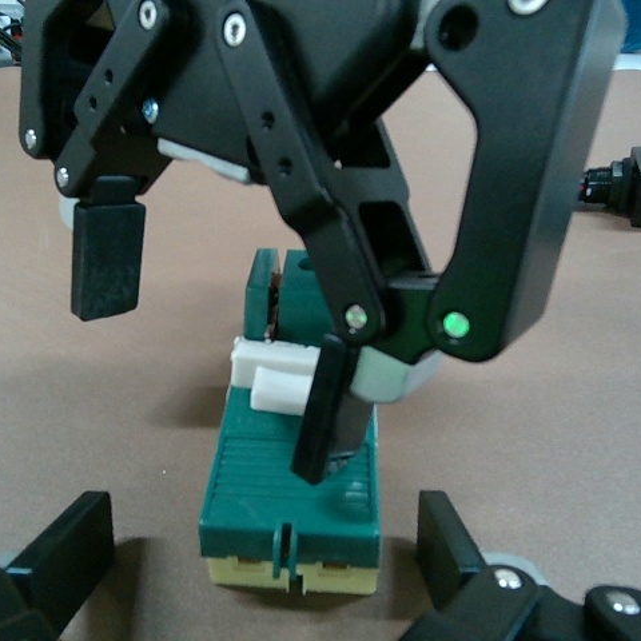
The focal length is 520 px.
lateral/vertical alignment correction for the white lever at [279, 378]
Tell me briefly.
0.6 centimetres right and 5.1 centimetres up, then it's aligned.

